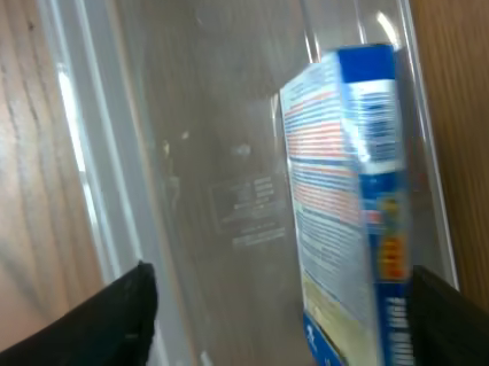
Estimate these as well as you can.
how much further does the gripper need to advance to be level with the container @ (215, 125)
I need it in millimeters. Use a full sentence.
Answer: The approach-axis offset between the TCP and the container @ (215, 125) is 144mm.
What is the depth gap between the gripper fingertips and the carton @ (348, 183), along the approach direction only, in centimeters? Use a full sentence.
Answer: Counting only the direction the gripper points, the carton @ (348, 183) is ahead of the jaw tips by 5.1cm.
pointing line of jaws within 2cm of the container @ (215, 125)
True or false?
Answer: false
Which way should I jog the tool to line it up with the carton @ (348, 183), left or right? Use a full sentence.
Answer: From the hand's current position, the carton @ (348, 183) is to the right.
